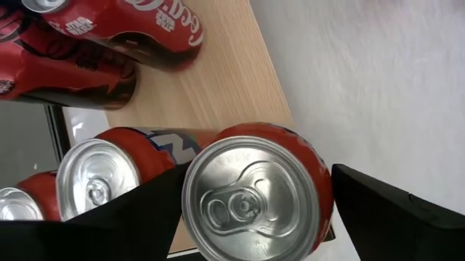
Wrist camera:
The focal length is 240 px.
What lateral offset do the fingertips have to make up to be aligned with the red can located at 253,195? Left: 0.003 m
